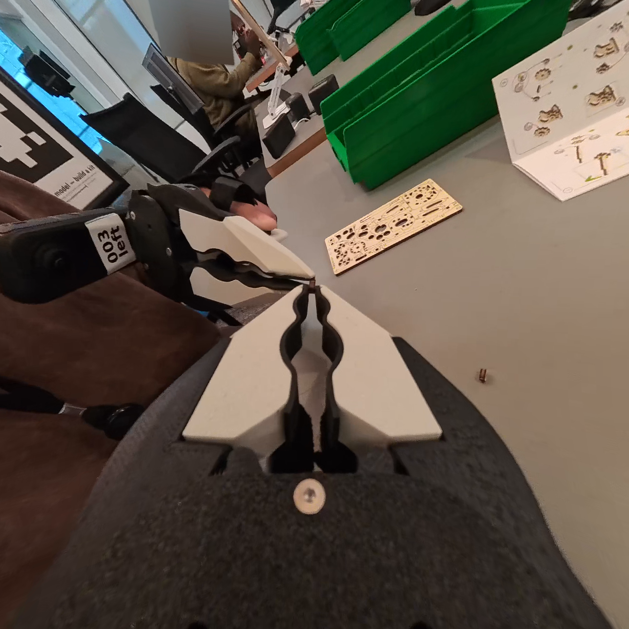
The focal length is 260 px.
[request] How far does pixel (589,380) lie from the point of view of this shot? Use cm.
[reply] 16.8 centimetres
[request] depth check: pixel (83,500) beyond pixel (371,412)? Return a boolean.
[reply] True
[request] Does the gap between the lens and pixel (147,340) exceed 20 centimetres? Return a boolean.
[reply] True
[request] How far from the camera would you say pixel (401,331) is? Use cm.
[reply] 25.5 centimetres
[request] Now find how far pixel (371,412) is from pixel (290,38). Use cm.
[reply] 229.4 centimetres
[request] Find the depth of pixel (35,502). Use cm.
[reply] 17.4 centimetres
